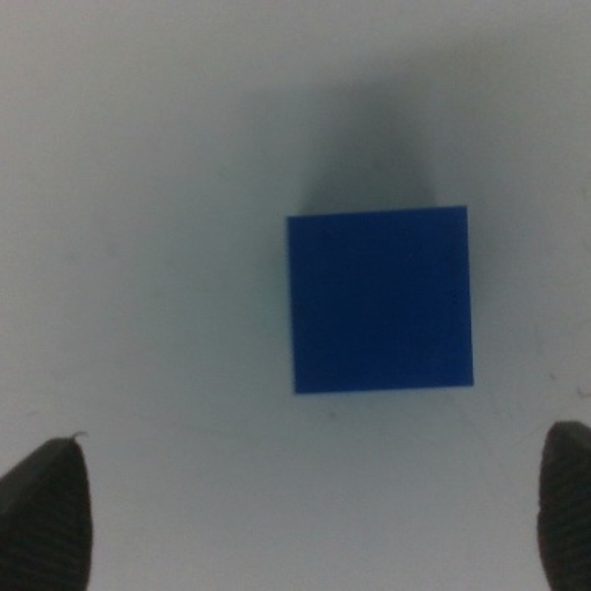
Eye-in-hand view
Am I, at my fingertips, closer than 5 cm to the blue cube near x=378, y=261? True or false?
False

